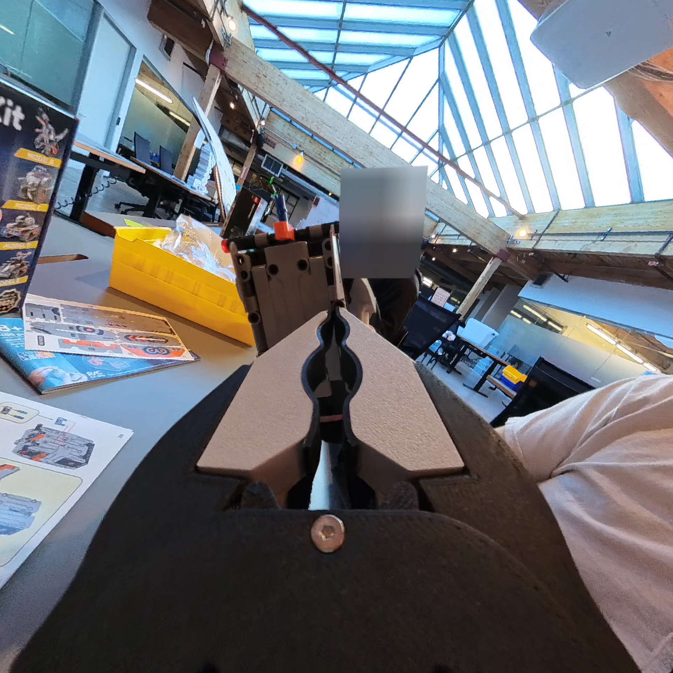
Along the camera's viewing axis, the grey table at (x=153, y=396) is 317 mm out.
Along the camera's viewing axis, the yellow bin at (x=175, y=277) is 488 mm out.
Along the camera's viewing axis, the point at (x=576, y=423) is 351 mm out.
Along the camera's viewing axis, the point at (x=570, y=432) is 351 mm out.
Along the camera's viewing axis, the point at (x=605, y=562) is 244 mm out.
